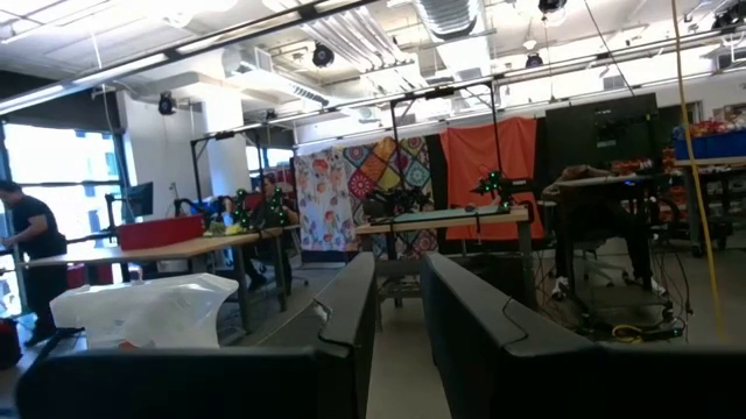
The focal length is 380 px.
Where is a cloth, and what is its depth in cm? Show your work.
Position in the image: (328, 228)
Endpoints: (318, 153), (329, 249)
Size in the image = √((329 − 318)² + (249 − 153)²) = 97 px
Real size ≈ 133.9 cm
Depth = focal length × real size ÷ size in the image = 380 × 133.9 ÷ 97 = 524.6 cm
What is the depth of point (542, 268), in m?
3.364
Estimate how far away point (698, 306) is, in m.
2.614
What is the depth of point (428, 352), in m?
2.524
